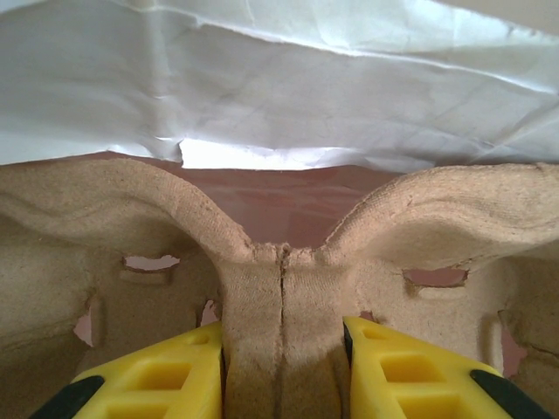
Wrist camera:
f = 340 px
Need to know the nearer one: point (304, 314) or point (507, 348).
point (304, 314)
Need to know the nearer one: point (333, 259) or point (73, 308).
point (333, 259)
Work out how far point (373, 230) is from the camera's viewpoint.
around 0.071m
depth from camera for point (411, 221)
around 0.074m
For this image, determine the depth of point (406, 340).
around 0.076m
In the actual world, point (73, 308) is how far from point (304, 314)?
around 0.083m
